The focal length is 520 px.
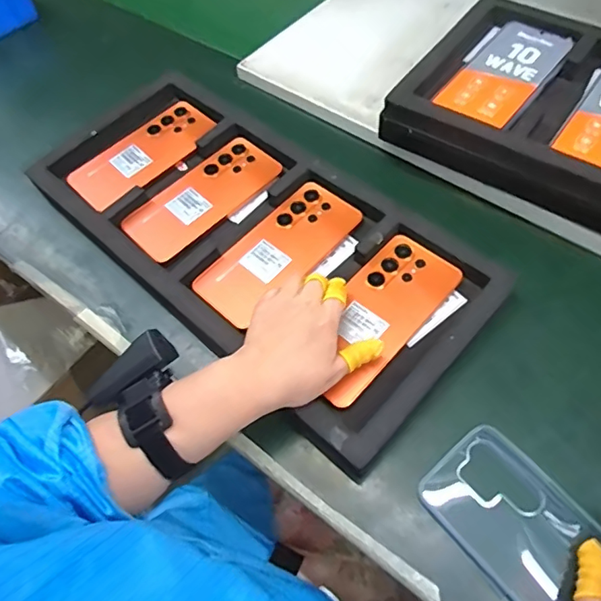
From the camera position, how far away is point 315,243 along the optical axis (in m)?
0.51

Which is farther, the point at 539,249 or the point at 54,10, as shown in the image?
the point at 54,10

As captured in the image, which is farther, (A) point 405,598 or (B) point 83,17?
(B) point 83,17

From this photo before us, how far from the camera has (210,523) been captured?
0.57 metres

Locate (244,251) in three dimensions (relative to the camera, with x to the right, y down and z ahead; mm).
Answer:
(-55, -48, 509)

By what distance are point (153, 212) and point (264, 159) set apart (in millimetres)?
133

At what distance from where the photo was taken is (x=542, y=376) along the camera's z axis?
1.427 ft

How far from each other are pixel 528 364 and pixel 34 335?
841 millimetres

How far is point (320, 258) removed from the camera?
499 millimetres

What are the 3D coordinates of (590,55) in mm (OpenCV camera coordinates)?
(297, -251, 531)

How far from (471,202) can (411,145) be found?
3.36 inches

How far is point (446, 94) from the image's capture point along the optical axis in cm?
51.4

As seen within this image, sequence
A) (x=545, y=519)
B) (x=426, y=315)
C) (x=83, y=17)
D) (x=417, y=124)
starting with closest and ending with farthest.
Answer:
(x=545, y=519), (x=426, y=315), (x=417, y=124), (x=83, y=17)

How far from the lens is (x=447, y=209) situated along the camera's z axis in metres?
0.52

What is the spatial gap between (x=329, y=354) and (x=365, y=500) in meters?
0.11

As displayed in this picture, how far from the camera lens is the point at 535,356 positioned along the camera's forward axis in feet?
1.45

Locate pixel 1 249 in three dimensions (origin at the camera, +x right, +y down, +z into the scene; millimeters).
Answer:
(-329, -56, 570)

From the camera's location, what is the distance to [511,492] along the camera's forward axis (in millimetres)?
390

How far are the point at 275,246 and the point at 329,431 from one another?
195 millimetres

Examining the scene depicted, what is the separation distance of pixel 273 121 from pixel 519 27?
0.934ft

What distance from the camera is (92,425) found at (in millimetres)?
388

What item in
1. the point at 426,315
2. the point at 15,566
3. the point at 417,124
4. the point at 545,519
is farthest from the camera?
the point at 417,124

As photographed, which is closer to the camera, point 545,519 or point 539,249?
point 545,519
